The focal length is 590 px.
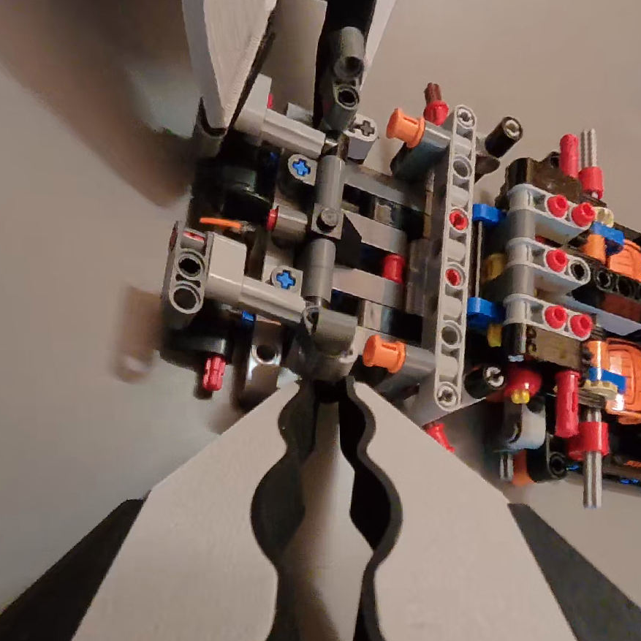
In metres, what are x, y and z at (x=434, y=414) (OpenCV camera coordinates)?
(0.028, 0.024, 0.142)

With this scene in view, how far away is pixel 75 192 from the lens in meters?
0.158

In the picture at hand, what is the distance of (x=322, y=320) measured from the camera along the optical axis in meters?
0.134

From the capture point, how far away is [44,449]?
0.127m

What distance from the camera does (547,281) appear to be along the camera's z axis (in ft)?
0.518

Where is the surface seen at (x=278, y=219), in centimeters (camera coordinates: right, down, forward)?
(-1.0, -2.2, 15.2)

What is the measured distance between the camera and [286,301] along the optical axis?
13.9 cm

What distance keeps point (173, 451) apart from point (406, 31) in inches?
6.77

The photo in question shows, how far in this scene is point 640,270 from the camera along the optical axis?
0.612ft

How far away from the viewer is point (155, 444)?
0.136 m

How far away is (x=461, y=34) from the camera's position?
24.3cm

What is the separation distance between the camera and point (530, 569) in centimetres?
7.6

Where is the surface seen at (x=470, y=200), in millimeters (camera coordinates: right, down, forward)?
(39, -29, 164)
